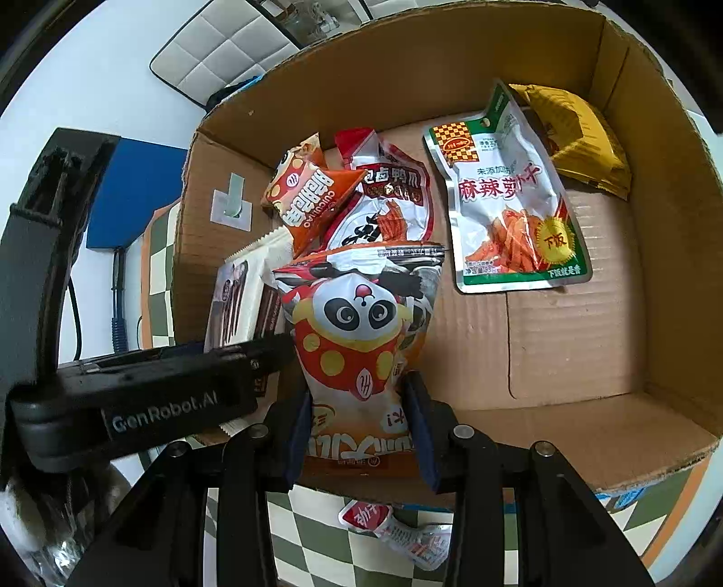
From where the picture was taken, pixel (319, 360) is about 9.4 centimeters away.
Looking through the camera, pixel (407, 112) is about 17.5 centimeters away.
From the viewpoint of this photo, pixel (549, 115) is 11.8 centimeters away.
